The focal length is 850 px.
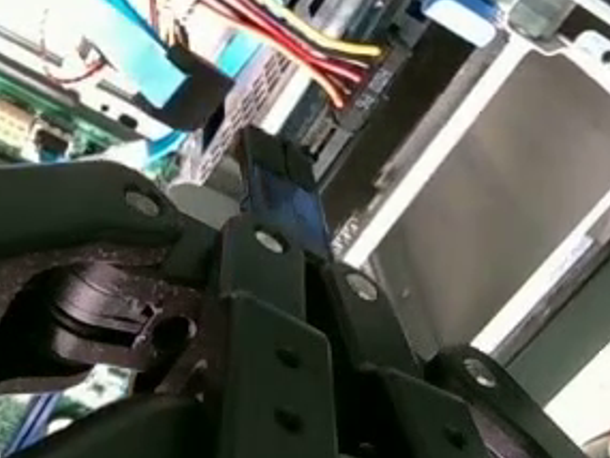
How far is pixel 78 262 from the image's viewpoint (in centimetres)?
10.4

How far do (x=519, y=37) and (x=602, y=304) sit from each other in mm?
72

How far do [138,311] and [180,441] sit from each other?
3.1 cm

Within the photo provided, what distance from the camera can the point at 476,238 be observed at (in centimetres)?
30.8

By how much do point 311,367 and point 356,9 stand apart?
0.434 ft

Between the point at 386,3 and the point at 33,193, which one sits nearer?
the point at 33,193

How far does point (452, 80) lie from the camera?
21.4 cm

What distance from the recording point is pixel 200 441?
0.09m

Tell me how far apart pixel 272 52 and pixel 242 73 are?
0.03 m

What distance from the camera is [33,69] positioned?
345mm

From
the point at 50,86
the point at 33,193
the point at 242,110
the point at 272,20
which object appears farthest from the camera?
the point at 50,86

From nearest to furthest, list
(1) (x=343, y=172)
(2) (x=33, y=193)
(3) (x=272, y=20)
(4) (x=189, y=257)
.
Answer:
1. (2) (x=33, y=193)
2. (4) (x=189, y=257)
3. (3) (x=272, y=20)
4. (1) (x=343, y=172)

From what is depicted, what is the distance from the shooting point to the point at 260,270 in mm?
120

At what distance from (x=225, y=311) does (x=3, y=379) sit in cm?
2.9

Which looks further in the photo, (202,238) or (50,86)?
(50,86)

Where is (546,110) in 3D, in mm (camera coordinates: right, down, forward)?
(81, -40, 301)

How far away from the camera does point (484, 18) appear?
7.75 inches

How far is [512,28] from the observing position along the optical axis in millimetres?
207

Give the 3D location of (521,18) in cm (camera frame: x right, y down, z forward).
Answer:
(5.1, -5.0, 21.0)

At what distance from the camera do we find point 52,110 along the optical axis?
34.9cm

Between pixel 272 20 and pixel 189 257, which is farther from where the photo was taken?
pixel 272 20

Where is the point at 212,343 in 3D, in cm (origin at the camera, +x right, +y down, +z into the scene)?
(-1.1, 1.3, 9.7)

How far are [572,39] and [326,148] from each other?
0.06m
